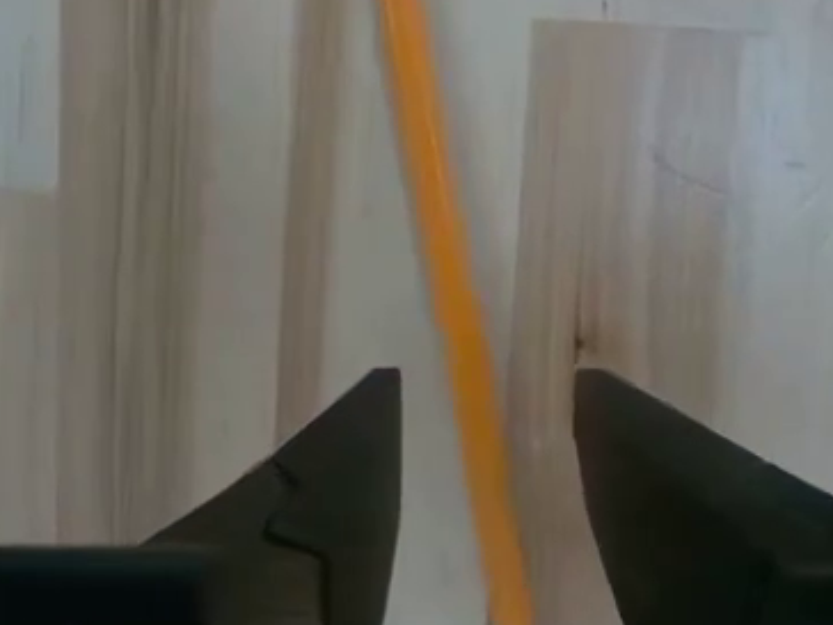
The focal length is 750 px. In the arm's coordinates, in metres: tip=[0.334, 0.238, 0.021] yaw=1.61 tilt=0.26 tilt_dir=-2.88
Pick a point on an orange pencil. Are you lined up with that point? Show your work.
Orange pencil: at (440, 287)
Spot straight below the gripper: (489, 353)
Error right in the picture ≈ -0.010 m
Error up in the picture ≈ 0.012 m
Picture right, in the arm's axes = (cos(yaw), sin(yaw)) = (cos(1.61), sin(1.61)) = (-0.039, 0.999)
Picture up, in the arm's axes = (-sin(yaw), cos(yaw)) = (-0.999, -0.039)
Move = error right × picture right + error up × picture up = -0.010 × (-0.039, 0.999) + 0.012 × (-0.999, -0.039) = (-0.012, -0.010) m
Goal = tip + move = (0.334, 0.238) + (-0.012, -0.010) = (0.322, 0.228) m
Length of the move = √((-0.012)² + (-0.010)²) = 0.016 m
Lined up (within 0.02 m)? 0.016 < 0.02, so yes
